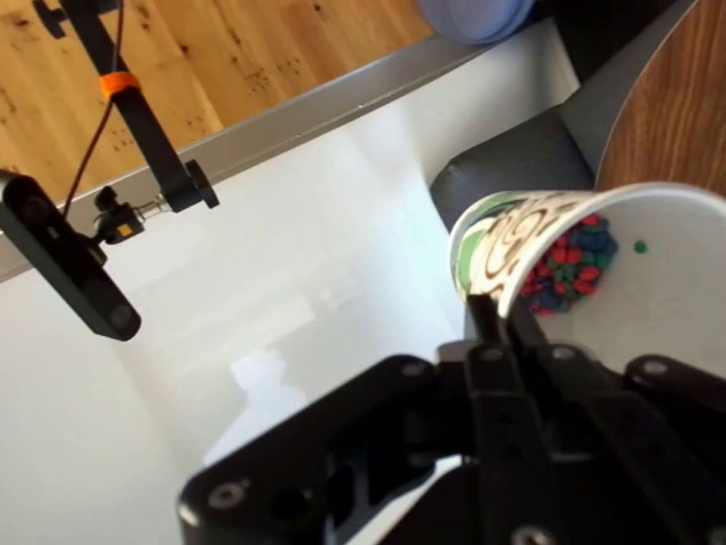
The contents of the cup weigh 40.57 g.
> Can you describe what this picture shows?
A black robot gripper holds a patterned paper cup with small red, green and dark blue pieces inside, above a white surface with a wooden floor and a camera on a black arm nearby.
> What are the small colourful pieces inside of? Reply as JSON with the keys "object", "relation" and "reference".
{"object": "small colourful pieces", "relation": "in", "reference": "paper cup"}
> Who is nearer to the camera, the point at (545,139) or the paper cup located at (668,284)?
paper cup located at (668,284)
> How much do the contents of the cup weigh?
The contents of the cup weigh 40.57 g.
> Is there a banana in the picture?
No, there isn't.
